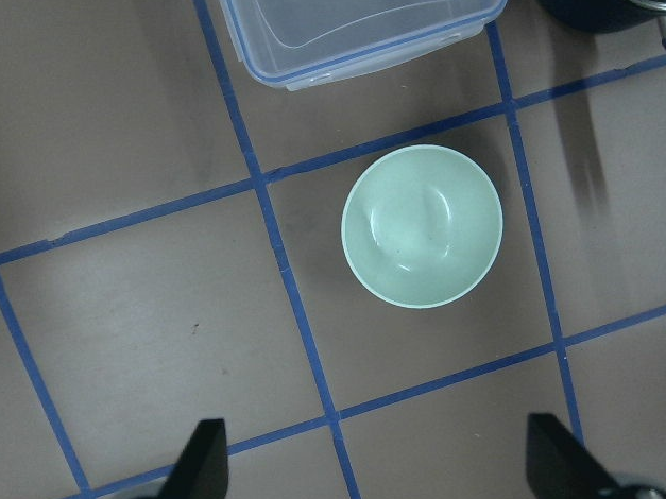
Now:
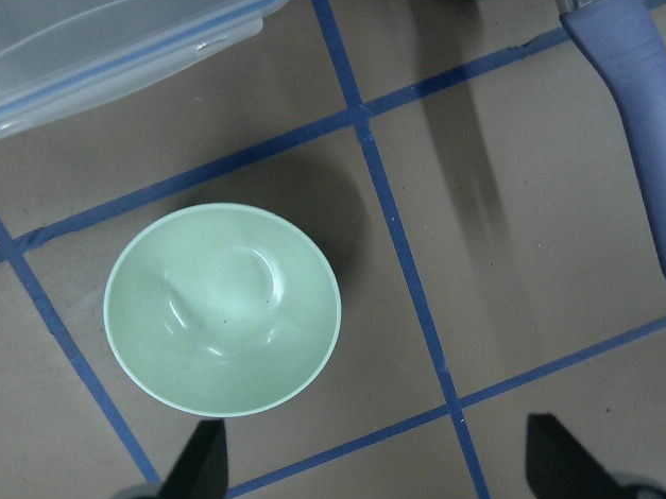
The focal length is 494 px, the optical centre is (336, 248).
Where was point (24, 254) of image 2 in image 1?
[267, 185]
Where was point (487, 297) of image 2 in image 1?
[590, 254]
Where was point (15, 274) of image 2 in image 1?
[257, 200]
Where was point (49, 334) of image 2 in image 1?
[270, 249]
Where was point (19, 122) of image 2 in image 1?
[327, 76]
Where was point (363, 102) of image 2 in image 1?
[513, 98]
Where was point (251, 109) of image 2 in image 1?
[437, 96]
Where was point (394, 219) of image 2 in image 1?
[527, 185]
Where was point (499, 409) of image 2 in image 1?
[594, 351]
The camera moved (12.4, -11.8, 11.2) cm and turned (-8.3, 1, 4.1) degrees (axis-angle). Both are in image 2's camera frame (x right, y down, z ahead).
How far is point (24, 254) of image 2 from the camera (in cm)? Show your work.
Match in image 1: (267, 185)
Lens distortion: small
With the camera's turn undone = (267, 185) rotated by (8.3, -1, -4.1) degrees = (249, 116)
Parallax in x = 249 - 24 = 225 px
Pixels from centre = 249 - 336 = -87 px
Depth = (focal length * move right - pixels from centre * move ahead) / parallax = (494 * 12.4 - (-87) * 11.2) / 225 = (6125.6 - (-974.4)) / 225 = 7100 / 225 = 31.6 cm
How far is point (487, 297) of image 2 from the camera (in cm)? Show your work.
Match in image 1: (590, 254)
Lens distortion: small
With the camera's turn undone = (590, 254) rotated by (8.3, -1, -4.1) degrees = (579, 164)
Parallax in y = 164 - 297 = -133 px
Pixels from centre = 164 - 248 = -84 px
Depth = (focal length * move down - pixels from centre * move ahead) / parallax = (494 * (-11.8) - (-84) * 11.2) / (-133) = (-5829.2 - (-940.8)) / (-133) = -4888.4 / (-133) = 36.8 cm
